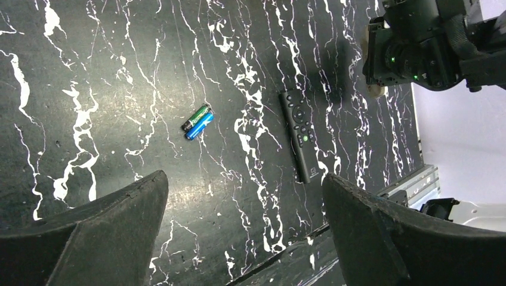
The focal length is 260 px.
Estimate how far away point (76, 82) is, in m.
0.257
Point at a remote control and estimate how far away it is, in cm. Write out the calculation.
Position in the image: (296, 110)
Edges: (291, 91), (313, 177)
Size in pixels = √((313 − 291)² + (177 − 91)²) = 89 px
Actual size ≈ 14.7 cm
Distance from the camera = focal length × actual size ÷ size in pixels = 260 × 14.7 ÷ 89 = 42.9 cm
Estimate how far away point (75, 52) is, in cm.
25.7
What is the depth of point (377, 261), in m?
0.086
